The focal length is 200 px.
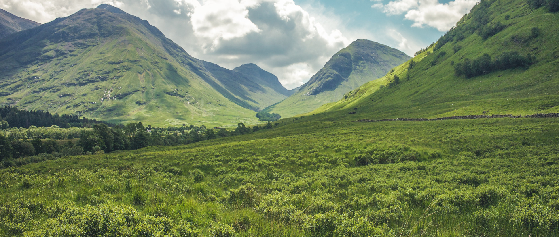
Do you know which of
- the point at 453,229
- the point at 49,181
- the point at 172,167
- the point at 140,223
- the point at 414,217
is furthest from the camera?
the point at 172,167

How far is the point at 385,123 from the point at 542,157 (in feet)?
169

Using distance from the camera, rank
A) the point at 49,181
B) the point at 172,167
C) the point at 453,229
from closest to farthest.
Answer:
the point at 453,229
the point at 49,181
the point at 172,167

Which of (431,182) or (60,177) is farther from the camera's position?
(431,182)

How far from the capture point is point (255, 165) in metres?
23.7

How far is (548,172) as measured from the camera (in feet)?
47.4

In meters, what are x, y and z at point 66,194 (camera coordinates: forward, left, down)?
(8.05, 8.46, 3.04)

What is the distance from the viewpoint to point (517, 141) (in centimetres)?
2383

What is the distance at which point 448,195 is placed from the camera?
964 centimetres

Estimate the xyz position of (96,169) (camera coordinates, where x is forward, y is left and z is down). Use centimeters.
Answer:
(1884, 1696, 470)

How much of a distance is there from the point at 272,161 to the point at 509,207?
65.6ft

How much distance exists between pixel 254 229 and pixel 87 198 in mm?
7130

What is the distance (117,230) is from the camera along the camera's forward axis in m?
5.02

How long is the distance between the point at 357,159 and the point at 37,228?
1009 inches

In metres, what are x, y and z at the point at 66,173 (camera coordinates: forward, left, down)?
(13.81, 14.45, 3.76)

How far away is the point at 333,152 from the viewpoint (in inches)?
1123

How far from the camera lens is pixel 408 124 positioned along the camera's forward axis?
59.9 m

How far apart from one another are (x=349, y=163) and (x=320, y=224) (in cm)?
1939

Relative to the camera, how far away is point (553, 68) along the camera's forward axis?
3031 inches

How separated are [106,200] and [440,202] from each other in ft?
45.7

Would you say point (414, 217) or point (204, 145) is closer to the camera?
point (414, 217)

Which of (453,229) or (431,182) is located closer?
(453,229)

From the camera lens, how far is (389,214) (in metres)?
7.82
